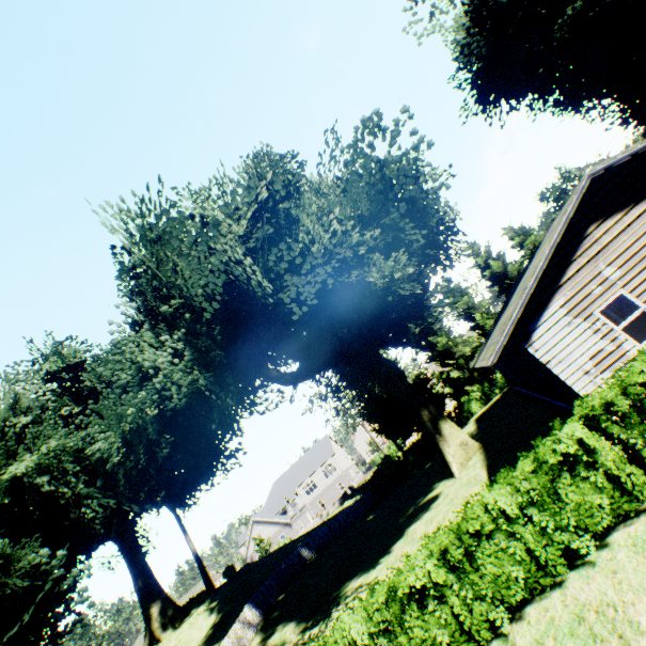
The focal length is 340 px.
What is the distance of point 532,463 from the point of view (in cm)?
696

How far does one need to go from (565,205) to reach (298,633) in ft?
72.0

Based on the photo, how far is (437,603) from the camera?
272 inches

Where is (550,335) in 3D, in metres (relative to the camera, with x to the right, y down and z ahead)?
(7.29, 0.40, 11.15)

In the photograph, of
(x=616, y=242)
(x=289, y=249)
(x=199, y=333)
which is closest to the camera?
(x=616, y=242)

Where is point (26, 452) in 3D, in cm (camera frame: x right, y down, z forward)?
(-1993, 864, 2244)

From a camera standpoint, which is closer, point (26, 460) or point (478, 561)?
point (478, 561)

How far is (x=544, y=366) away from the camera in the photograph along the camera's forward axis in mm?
11486

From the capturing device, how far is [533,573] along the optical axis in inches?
258

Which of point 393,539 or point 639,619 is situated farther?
point 393,539

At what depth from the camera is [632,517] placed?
663 centimetres

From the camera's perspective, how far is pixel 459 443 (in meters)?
20.4

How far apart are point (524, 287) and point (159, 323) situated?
1814cm

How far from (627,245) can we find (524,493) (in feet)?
28.6

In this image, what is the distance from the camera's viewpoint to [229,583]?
32.4 metres

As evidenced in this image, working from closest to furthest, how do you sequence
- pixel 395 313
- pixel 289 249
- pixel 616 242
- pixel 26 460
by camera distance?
1. pixel 616 242
2. pixel 289 249
3. pixel 395 313
4. pixel 26 460

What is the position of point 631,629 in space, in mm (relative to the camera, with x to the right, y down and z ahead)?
(4299, 4274, 4848)

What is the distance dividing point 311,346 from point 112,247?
13052mm

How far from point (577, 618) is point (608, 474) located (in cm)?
320

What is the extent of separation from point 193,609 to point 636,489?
3886 cm

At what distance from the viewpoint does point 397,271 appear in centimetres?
1677

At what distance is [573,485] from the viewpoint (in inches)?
267

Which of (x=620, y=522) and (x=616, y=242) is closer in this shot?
(x=620, y=522)
